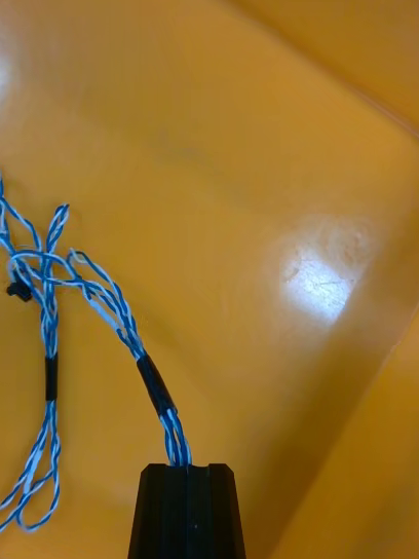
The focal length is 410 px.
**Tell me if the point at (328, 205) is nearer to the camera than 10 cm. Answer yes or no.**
no

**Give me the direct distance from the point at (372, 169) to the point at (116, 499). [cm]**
approx. 19.6 cm

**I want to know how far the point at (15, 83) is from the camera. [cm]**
approx. 15.6 cm

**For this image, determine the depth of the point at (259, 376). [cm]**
approx. 19.4 cm

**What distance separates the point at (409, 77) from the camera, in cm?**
approx. 16.8 cm

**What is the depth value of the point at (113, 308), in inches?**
approx. 6.8 in

